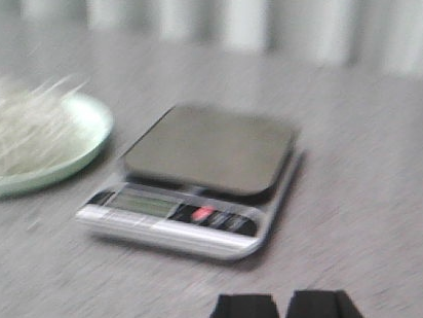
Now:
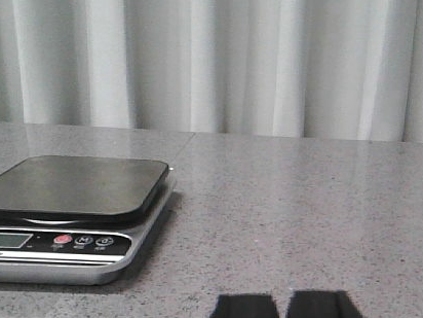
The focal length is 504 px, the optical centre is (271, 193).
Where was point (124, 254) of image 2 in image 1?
[254, 235]
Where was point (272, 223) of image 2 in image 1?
[391, 205]
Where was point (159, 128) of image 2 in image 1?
[287, 54]
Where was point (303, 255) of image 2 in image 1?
[418, 252]
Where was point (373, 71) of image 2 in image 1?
out of view
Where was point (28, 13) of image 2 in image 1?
out of view
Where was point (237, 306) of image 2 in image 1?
on the gripper
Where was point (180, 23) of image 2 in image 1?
out of view
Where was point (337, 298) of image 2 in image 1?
on the gripper
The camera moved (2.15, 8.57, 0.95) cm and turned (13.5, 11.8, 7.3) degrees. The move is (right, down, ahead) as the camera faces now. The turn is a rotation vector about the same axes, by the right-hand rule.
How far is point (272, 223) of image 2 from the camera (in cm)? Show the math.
Match in image 1: (391, 205)
Lens distortion: small
With the camera's turn undone = (391, 205) rotated by (-13.5, -11.8, -7.3) degrees = (295, 316)
Shift in y = 316 - 223 = 93 px
Pixels from centre = 316 - 193 = 123 px
Depth = (focal length * move down - pixels from centre * move ahead) / shift = (504 * 8.57 - 123 * 0.95) / 93 = (4319.28 - 116.85) / 93 = 4202.43 / 93 = 45.2 cm
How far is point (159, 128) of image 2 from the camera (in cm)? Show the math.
Match in image 1: (287, 54)
Lens distortion: small
With the camera's turn undone = (287, 54) rotated by (-13.5, -11.8, -7.3) degrees = (173, 181)
Shift in y = 181 - 128 = 53 px
Pixels from centre = 181 - 193 = -12 px
Depth = (focal length * move down - pixels from centre * move ahead) / shift = (504 * 8.57 - (-12) * 0.95) / 53 = (4319.28 - (-11.4)) / 53 = 4330.68 / 53 = 81.7 cm
